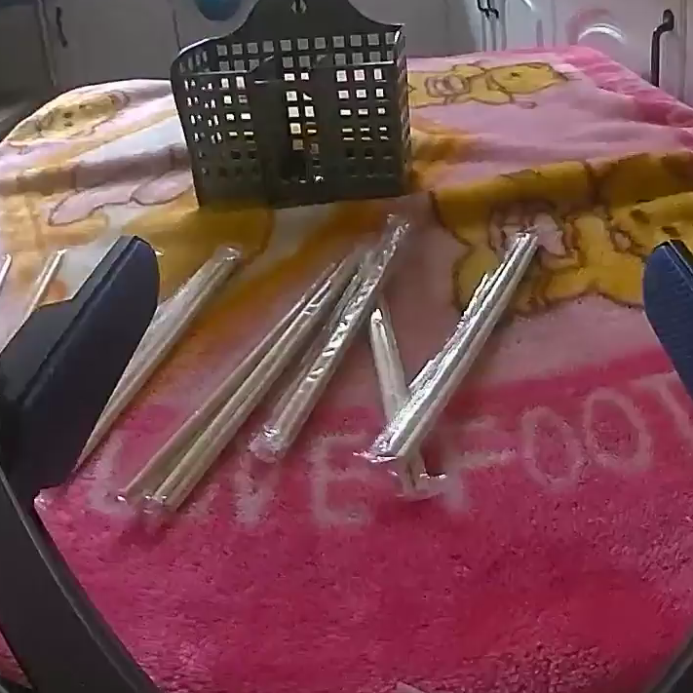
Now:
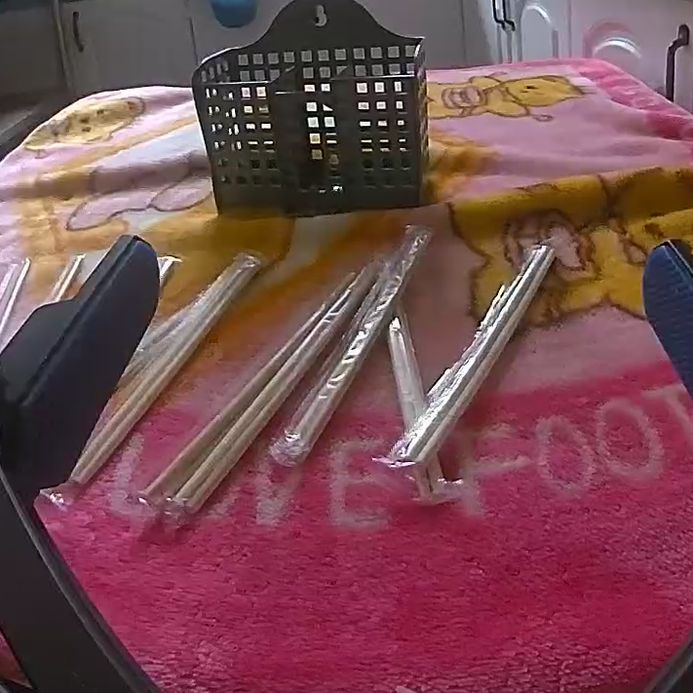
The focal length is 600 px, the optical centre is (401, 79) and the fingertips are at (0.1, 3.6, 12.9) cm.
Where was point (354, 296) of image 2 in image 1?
[335, 287]
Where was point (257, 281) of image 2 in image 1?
[238, 274]
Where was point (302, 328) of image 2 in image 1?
[282, 321]
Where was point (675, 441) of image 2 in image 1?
[666, 432]
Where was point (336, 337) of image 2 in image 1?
[316, 329]
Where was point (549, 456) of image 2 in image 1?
[535, 449]
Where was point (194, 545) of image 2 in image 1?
[174, 544]
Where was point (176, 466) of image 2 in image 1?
[156, 463]
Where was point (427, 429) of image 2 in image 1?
[409, 422]
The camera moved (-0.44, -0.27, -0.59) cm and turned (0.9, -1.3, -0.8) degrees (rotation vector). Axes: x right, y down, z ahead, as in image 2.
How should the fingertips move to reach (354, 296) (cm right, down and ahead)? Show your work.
Match in image 1: (335, 287)
Lens distortion: small
Without the rotation = (335, 287) rotated by (-0.9, 1.3, 0.8) degrees = (345, 296)
Parallax in x = 345 - 354 = -9 px, too small to triangulate
Depth ~ 33.0 cm
Right of the camera ~ -2.7 cm
Down from the camera ~ 12.5 cm
From the fingertips = (right, down, depth) - fingertips = (-2.7, 12.5, 33.0) - (0.1, 3.6, 12.9) = (-2.8, 8.9, 20.1) cm
Between the fingers? no
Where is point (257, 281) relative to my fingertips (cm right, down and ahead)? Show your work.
Match in image 1: (238, 274)
Lens distortion: too large to triangulate
Depth ~ 36.0 cm
Right of the camera ~ -9.2 cm
Down from the camera ~ 12.9 cm
From the fingertips = (right, down, depth) - fingertips = (-9.2, 12.9, 36.0) - (0.1, 3.6, 12.9) = (-9.3, 9.3, 23.1) cm
Between the fingers? no
